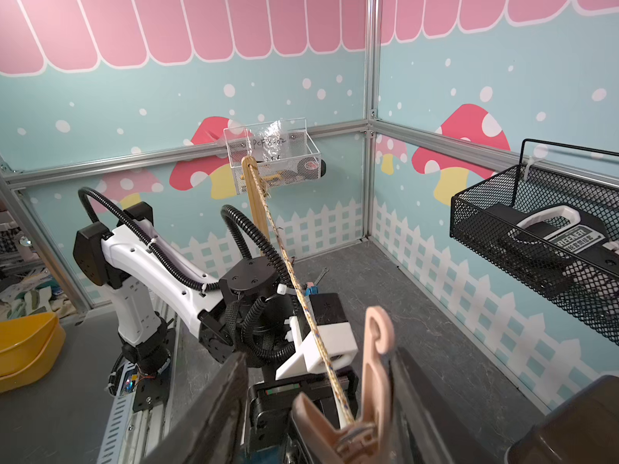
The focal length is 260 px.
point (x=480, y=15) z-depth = 19.5 inches.
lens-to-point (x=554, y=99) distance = 16.5 inches.
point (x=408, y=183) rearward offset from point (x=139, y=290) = 12.3 inches.
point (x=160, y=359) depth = 25.0 inches.
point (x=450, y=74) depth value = 23.1 inches.
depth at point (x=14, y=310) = 31.9 inches.
